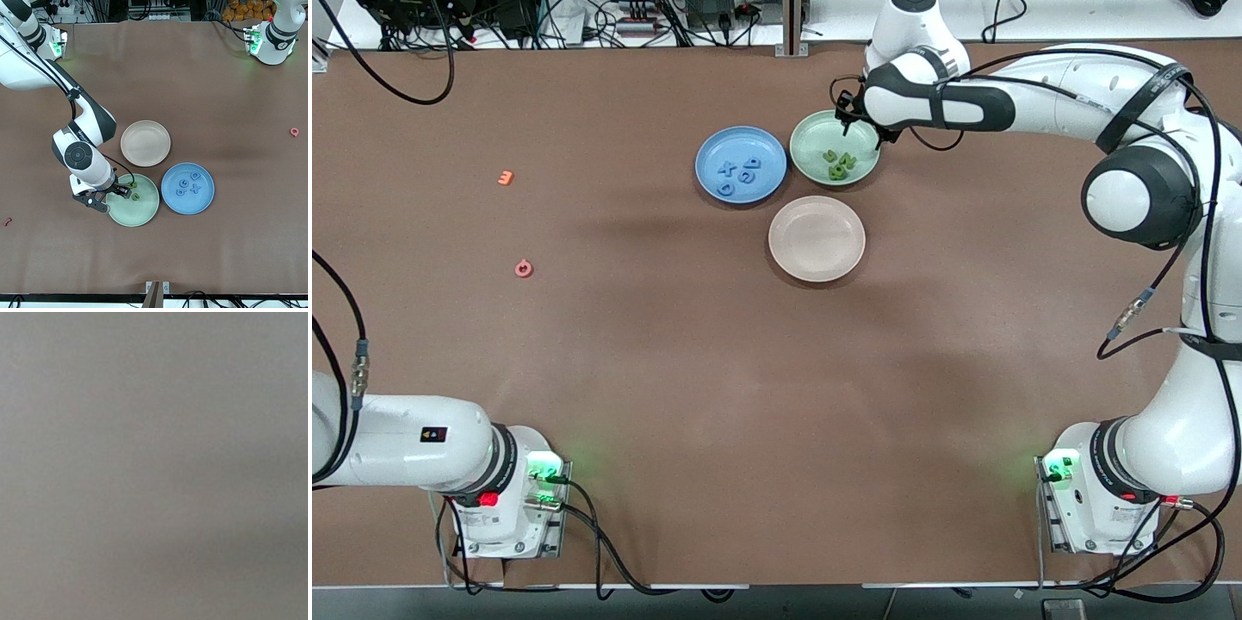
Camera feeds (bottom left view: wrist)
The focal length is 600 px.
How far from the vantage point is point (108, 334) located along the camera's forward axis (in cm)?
56.9

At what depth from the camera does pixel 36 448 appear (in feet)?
1.88

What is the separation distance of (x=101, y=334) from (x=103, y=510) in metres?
0.17

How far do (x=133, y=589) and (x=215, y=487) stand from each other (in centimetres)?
12.8

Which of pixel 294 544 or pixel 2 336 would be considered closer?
pixel 2 336

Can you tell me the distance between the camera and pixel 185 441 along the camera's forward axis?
23.04 inches

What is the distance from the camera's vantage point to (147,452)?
22.93 inches

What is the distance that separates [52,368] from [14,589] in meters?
0.22

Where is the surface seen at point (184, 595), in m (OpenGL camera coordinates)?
(0.029, -0.128, -0.599)

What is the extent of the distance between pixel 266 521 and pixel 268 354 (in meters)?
0.16

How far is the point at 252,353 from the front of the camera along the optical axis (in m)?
0.58

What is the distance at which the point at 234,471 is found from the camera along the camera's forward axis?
23.32 inches

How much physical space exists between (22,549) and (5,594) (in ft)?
0.16

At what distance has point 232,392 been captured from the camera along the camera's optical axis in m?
0.58

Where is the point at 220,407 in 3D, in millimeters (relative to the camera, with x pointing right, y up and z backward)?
(61, 55, -586)

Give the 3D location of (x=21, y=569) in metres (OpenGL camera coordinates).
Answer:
(-0.131, -0.102, -0.581)

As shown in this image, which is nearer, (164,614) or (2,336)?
(2,336)

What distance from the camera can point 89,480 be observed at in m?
0.58

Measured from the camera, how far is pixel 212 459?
0.59 meters

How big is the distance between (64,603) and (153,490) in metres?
0.14
